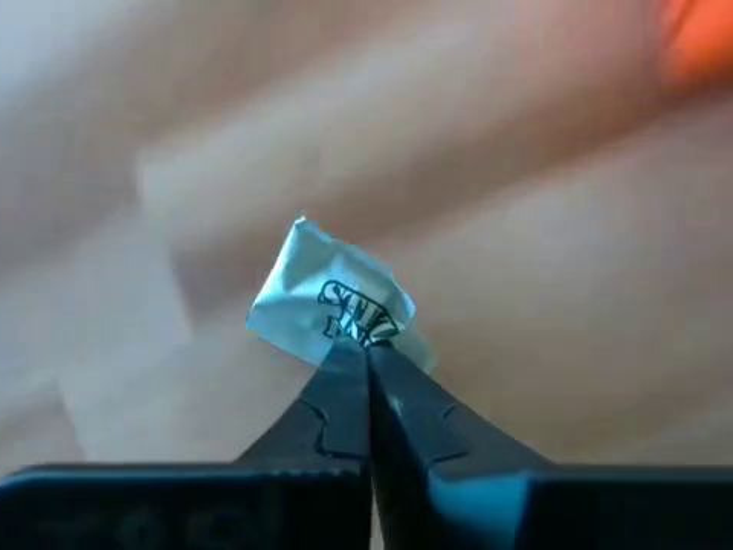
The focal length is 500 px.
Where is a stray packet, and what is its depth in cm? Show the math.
Position in the image: (335, 297)
Endpoints: (270, 272), (430, 353)
Size in the image = √((430 - 270)² + (353 - 272)²) = 179 px
Physical size ≈ 4.0 cm
Depth = focal length · physical size / size in the image = 500 · 4.0 / 179 = 11.2 cm
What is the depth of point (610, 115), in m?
0.108
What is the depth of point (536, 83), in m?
0.111
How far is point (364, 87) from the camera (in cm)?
11.6
